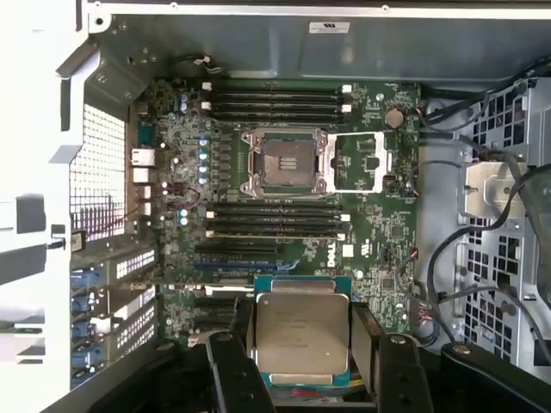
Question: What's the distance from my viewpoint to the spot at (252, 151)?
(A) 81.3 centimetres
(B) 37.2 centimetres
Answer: B

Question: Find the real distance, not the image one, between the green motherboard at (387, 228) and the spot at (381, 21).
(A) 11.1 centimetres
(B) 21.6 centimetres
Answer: B

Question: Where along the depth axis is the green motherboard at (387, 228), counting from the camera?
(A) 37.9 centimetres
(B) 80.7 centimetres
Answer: A

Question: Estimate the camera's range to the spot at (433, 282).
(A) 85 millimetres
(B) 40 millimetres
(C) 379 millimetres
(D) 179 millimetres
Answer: C

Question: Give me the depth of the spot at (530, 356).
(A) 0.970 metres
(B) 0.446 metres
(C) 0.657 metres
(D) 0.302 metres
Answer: D

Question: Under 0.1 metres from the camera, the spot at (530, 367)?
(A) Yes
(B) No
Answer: B

